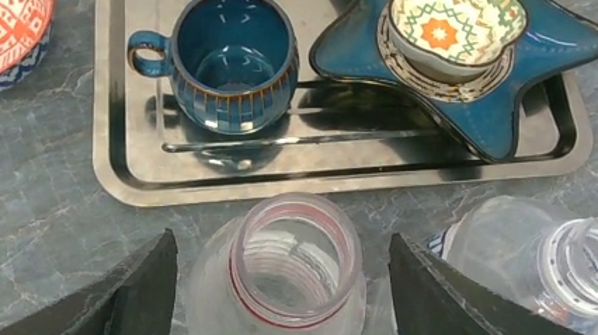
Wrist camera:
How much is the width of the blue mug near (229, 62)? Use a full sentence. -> The real width of the blue mug near (229, 62) is roughly 83 mm.
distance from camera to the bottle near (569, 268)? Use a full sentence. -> The z-distance from the camera to the bottle near (569, 268) is 172 mm.
